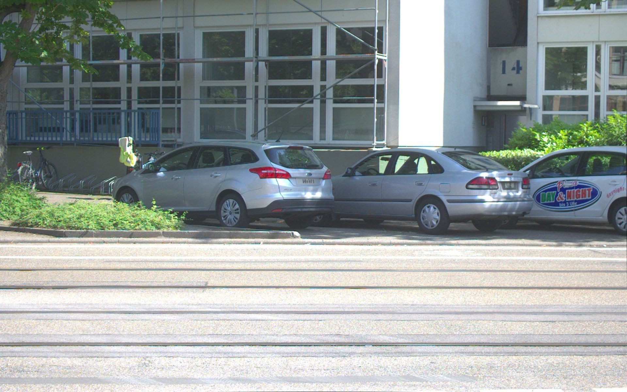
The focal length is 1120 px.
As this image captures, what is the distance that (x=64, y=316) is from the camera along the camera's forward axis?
950cm

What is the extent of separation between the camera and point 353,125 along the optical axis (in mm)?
27075

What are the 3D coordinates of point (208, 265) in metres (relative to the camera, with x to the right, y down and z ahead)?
(-1.22, 0.86, 13.23)

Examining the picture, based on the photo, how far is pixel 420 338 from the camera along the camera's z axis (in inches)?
340

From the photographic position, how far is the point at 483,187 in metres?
17.7

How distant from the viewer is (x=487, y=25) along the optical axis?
32142 millimetres

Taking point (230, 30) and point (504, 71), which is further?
point (504, 71)

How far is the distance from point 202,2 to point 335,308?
63.9 ft

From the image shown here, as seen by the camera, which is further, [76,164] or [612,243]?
[76,164]

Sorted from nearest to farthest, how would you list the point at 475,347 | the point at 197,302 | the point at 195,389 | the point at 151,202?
the point at 195,389 → the point at 475,347 → the point at 197,302 → the point at 151,202

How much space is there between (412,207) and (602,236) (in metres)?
3.14

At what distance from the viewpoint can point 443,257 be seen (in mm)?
14447

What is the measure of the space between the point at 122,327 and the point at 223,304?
1460 mm

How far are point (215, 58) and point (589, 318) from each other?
18.8 m

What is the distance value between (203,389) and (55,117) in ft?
73.9

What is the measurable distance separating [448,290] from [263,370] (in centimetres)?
413

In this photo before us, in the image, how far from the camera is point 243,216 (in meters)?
18.1

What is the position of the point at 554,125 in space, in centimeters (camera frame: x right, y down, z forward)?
(655, -178, 3015)

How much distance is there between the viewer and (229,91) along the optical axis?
2971 cm

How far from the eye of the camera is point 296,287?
37.3 feet

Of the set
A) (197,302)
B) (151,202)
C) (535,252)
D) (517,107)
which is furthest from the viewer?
(517,107)

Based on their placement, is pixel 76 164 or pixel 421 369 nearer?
pixel 421 369

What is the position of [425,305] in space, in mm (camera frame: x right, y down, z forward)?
(1047, 1034, 10280)
